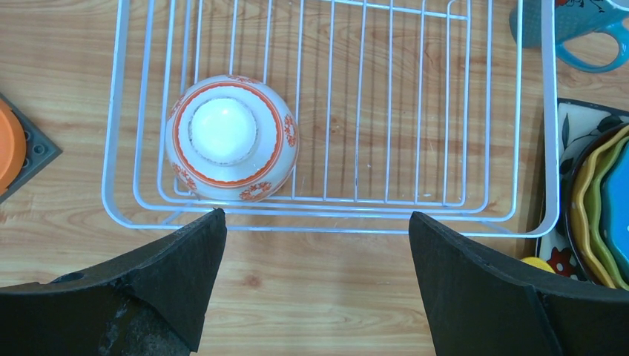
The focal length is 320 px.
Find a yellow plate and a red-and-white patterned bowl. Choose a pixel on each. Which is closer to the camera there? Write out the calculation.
Yellow plate: at (579, 225), depth ≈ 31.3 cm
Red-and-white patterned bowl: at (232, 136), depth ≈ 22.4 cm
Comparison: 22.4 < 31.3
Closer: red-and-white patterned bowl
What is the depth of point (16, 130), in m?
0.261
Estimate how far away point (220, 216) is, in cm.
14.0
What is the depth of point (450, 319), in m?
0.104
